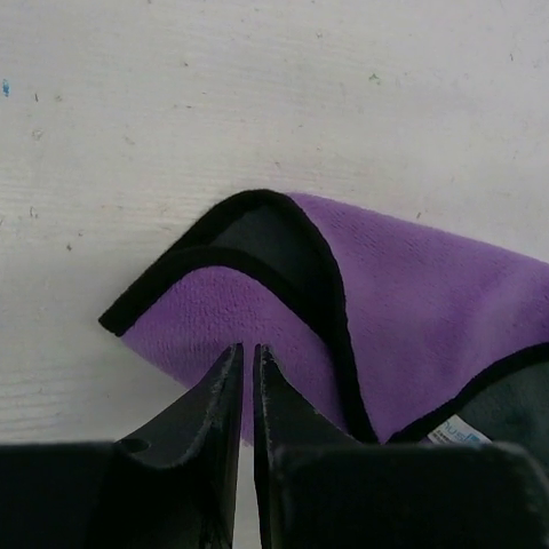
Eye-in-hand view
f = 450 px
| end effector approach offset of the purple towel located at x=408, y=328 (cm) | 4.5 |
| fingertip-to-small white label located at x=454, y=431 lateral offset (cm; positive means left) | -10.0 |
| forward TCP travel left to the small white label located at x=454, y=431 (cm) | 1.1 |
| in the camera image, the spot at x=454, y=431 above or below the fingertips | below |
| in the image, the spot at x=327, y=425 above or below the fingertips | below |
